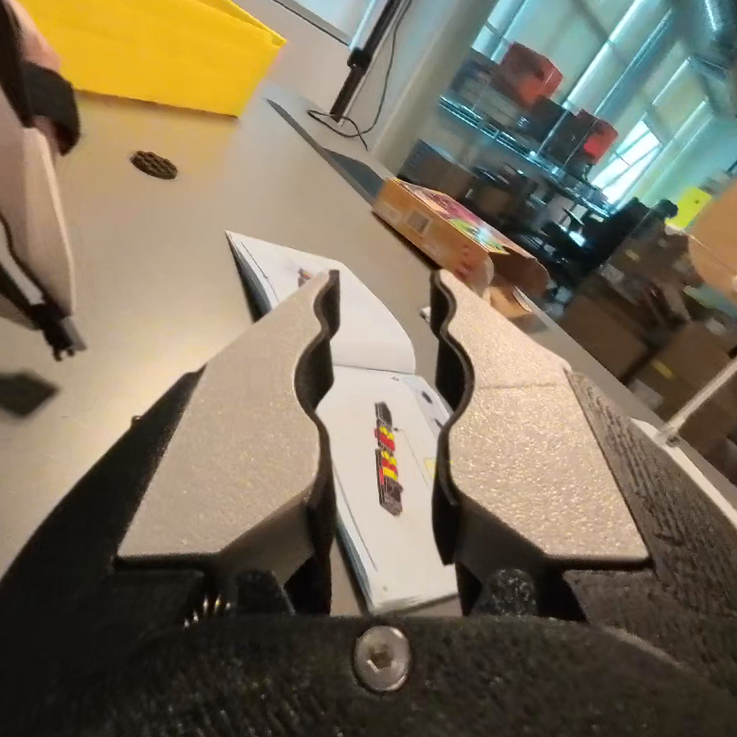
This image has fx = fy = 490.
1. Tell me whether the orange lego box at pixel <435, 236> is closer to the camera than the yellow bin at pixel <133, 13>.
No
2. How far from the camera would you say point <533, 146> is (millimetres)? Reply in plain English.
The depth is 4432 millimetres.
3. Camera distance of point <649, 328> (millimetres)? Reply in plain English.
Depth: 2583 millimetres.
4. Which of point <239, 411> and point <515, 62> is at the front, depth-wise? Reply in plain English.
That's point <239, 411>.
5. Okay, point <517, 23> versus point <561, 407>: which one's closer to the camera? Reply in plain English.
It's point <561, 407>.
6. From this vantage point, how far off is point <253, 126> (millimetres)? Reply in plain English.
572 millimetres from the camera.
